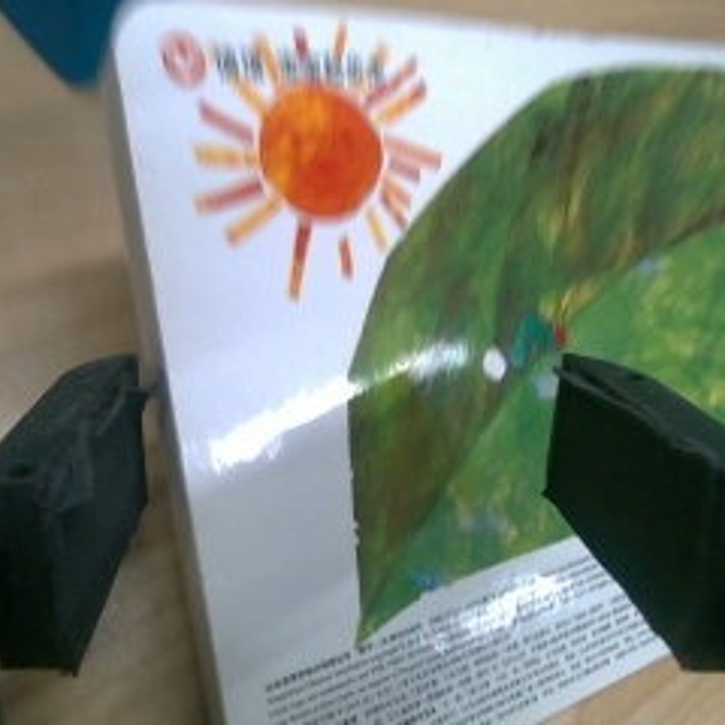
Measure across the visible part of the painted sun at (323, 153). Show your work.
Physical size ≈ 3.2 cm
Endpoints: (238, 80), (405, 224)
Apparent size = √((405 - 238)² + (224 - 80)²) = 221 px
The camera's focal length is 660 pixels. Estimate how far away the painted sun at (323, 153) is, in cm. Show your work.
Depth = focal length × physical size / apparent size = 660 × 3.2 / 221 = 9.6 cm
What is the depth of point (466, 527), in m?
0.10
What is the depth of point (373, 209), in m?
0.10
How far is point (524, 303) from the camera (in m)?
0.10
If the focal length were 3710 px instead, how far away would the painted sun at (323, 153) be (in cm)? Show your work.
Depth = focal length × physical size / apparent size = 3710 × 3.2 / 221 = 53.7 cm
